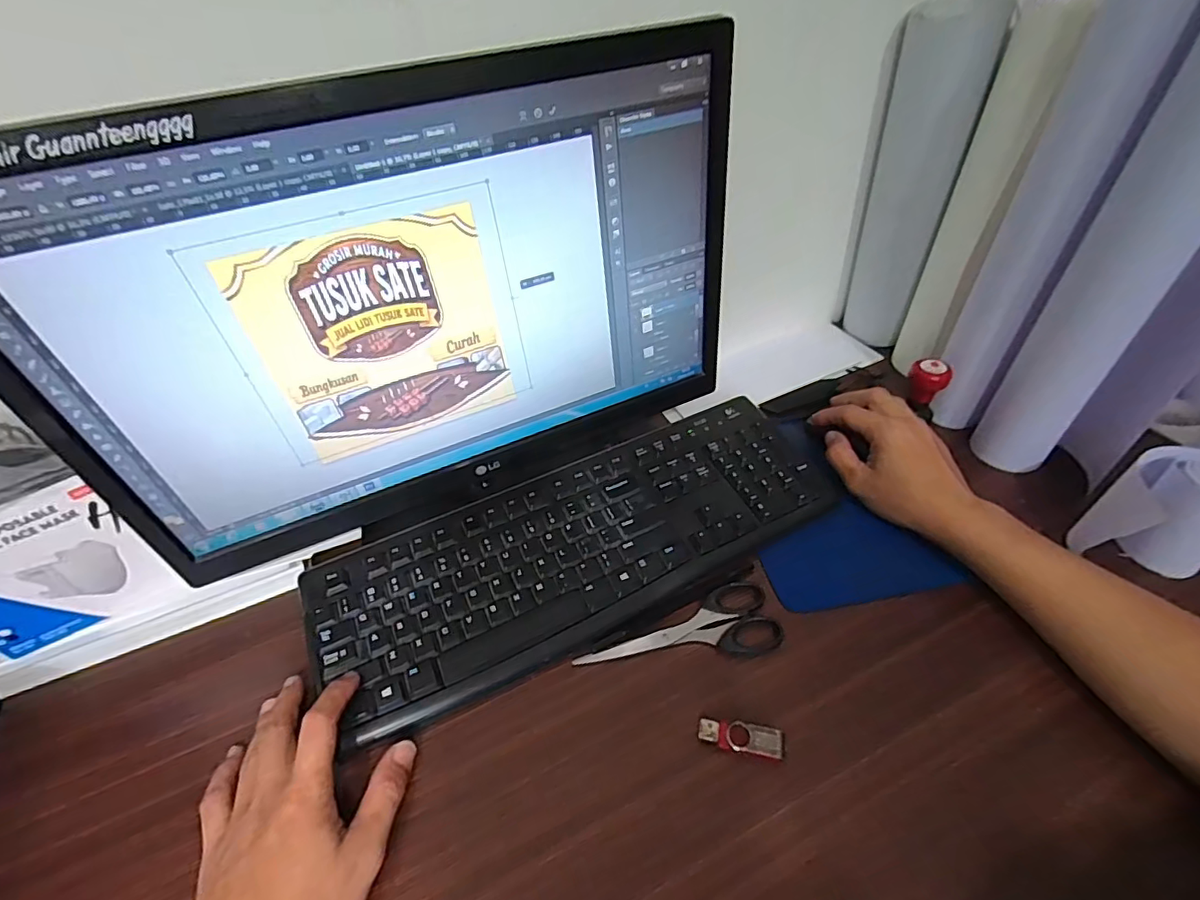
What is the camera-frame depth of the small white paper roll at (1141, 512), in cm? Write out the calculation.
Opposite edges: (1066, 536), (1199, 535)
Physical size across the view ≈ 9.9 cm
Apparent size = √((1199 - 1066)² + (536 - 535)²) = 133 px
Focal length ≈ 530 px
Depth = focal length · physical size / apparent size = 530 · 9.9 / 133 = 39.5 cm
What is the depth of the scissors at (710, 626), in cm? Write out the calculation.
Opposite edges: (575, 659), (776, 648)
Physical size across the view ≈ 15.0 cm
Apparent size = √((776 - 575)² + (659 - 648)²) = 201 px
Depth = focal length · physical size / apparent size = 530 · 15.0 / 201 = 39.6 cm
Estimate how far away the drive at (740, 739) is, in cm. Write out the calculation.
Opposite edges: (697, 729), (784, 745)
Physical size across the view ≈ 5.7 cm
Apparent size = √((784 - 697)² + (745 - 729)²) = 88 px
Depth = focal length · physical size / apparent size = 530 · 5.7 / 88 = 34.3 cm
